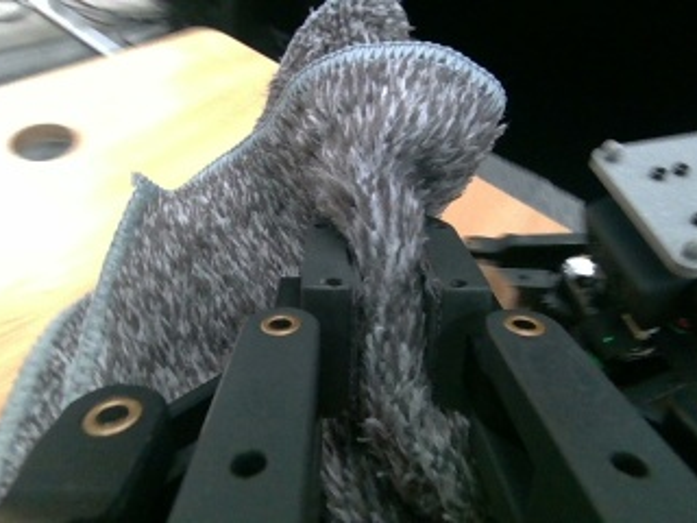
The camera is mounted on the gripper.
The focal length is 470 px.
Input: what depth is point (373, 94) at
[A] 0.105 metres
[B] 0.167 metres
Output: A
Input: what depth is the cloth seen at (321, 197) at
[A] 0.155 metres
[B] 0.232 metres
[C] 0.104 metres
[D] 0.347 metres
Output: C
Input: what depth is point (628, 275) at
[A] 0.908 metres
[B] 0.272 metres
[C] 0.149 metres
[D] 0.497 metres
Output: C
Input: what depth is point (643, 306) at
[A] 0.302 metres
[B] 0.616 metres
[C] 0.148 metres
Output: C
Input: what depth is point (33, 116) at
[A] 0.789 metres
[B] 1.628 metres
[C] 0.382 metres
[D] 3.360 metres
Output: C
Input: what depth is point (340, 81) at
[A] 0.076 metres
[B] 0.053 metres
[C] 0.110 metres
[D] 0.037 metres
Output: C
